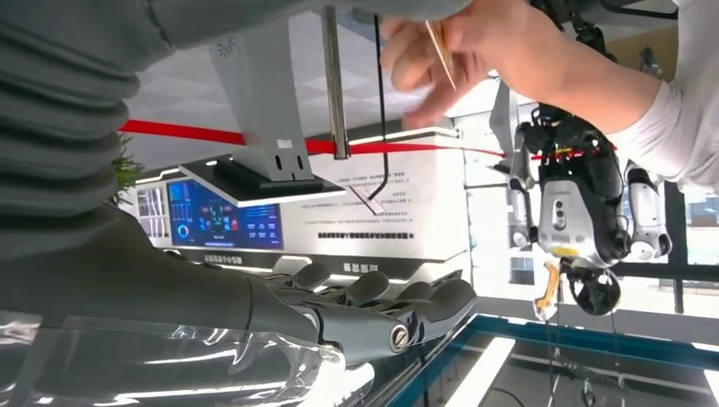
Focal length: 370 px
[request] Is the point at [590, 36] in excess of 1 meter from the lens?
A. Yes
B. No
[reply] A
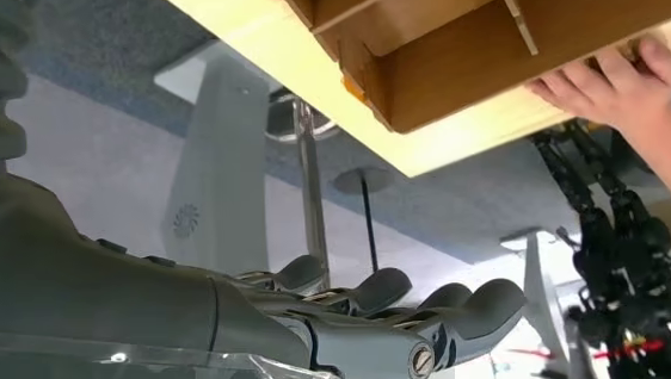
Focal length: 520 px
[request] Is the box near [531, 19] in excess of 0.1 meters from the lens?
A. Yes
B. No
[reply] A
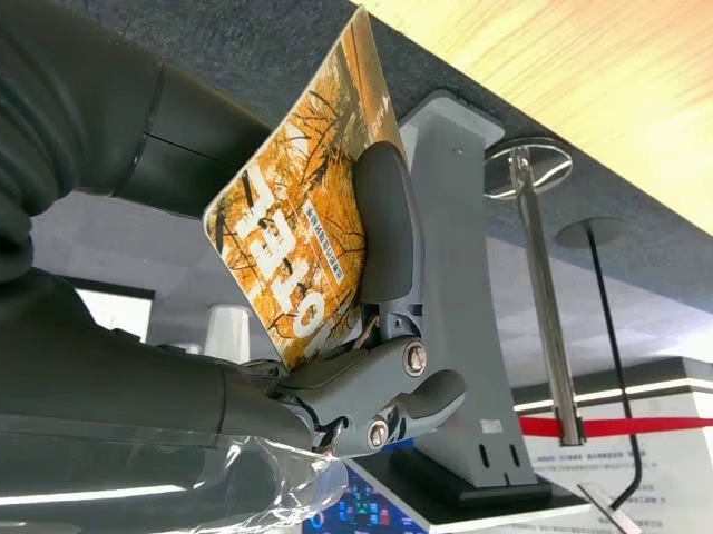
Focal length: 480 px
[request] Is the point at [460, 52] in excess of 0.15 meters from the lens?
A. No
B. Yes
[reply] B
